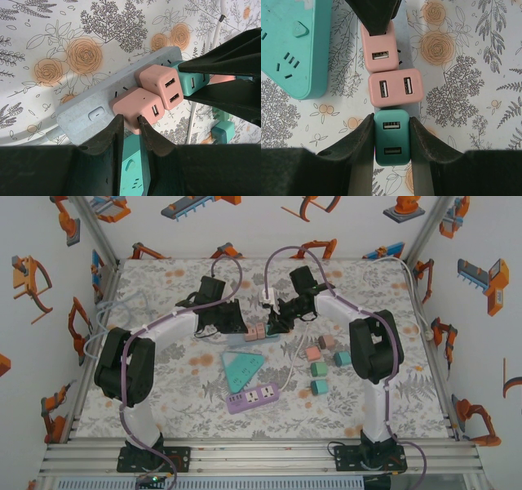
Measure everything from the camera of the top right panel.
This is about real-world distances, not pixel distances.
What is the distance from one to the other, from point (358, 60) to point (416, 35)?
73 millimetres

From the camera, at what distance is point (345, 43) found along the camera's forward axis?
21.3 cm

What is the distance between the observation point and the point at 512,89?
8.21 inches

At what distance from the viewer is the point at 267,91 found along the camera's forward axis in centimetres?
21.0

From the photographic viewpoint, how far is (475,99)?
0.684ft

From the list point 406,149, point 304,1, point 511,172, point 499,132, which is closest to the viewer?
point 511,172

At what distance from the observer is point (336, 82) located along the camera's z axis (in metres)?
0.21

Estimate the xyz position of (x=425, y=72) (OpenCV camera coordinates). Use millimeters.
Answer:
(39, -29, 210)

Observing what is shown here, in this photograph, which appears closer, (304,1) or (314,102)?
(304,1)

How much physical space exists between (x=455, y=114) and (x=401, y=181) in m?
0.10

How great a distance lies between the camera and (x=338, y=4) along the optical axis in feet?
0.71

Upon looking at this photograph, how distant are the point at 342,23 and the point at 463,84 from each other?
0.512ft

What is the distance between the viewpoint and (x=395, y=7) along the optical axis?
12.8 centimetres

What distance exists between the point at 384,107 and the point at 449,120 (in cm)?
9.8

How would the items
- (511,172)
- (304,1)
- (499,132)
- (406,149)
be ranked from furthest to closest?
(499,132)
(304,1)
(406,149)
(511,172)

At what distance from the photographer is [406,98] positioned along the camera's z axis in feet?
0.44

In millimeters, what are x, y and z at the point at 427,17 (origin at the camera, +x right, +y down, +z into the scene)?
(42, -94, 214)

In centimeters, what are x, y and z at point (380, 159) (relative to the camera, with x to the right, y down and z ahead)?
(-0.8, 4.3, 13.0)

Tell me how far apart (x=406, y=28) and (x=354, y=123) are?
0.12 metres

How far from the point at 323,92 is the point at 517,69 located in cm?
22.2

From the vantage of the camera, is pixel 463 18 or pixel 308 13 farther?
pixel 463 18

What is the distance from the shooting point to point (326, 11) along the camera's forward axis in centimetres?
18.5

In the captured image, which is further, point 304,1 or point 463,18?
point 463,18
